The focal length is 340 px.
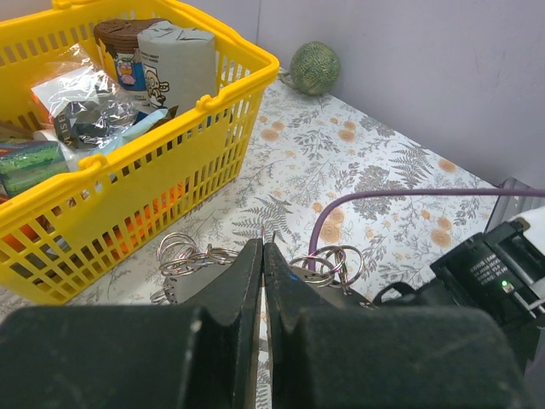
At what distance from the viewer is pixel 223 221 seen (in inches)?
23.09

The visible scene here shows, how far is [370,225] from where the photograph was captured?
62.6 cm

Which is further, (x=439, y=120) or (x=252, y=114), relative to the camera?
(x=439, y=120)

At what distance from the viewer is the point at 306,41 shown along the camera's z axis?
0.86 metres

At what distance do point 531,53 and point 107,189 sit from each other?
746 millimetres

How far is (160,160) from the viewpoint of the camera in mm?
409

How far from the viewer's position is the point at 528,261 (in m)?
0.27

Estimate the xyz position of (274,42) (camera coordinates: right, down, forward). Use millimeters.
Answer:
(24, -459, 924)

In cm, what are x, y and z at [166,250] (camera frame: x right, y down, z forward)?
(-15.9, 6.9, 53.6)

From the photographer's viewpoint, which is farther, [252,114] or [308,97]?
[308,97]

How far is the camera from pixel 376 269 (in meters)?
0.57

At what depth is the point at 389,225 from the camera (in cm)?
63.2

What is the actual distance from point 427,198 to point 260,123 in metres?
0.39

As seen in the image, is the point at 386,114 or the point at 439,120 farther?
the point at 386,114

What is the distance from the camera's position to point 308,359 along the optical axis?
0.104 feet

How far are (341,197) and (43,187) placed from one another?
50.3cm

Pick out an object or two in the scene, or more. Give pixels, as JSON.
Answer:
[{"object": "rings", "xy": [330, 261]}]

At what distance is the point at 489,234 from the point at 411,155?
1.698ft
